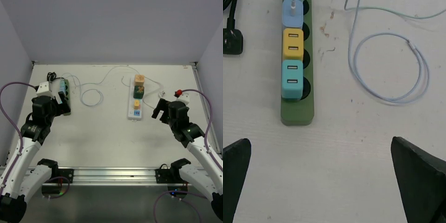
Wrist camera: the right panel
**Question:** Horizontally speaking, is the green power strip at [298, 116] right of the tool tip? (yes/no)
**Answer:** no

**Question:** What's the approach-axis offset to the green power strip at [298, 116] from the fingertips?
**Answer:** approximately 121 millimeters

